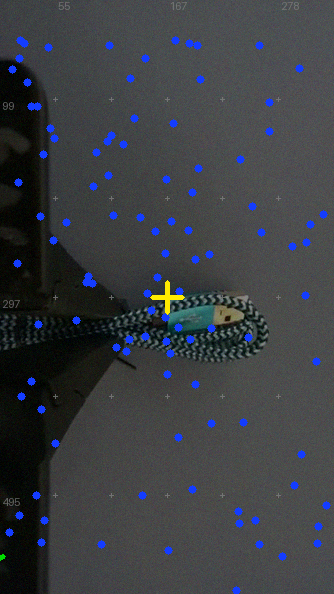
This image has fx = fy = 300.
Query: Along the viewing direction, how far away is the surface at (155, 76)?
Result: The camera sees the surface at (155, 76) at a depth of 9.0 cm.
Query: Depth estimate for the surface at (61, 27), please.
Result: The surface at (61, 27) sits 8.5 cm from the camera.
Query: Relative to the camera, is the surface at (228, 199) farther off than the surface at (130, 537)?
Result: No.
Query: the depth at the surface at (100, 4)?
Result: The depth of the surface at (100, 4) is 8.5 cm.
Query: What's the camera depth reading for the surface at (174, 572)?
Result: The range from the camera to the surface at (174, 572) is 13.1 cm.
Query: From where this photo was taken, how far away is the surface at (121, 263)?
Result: In camera coordinates, the surface at (121, 263) has a depth of 10.1 cm.
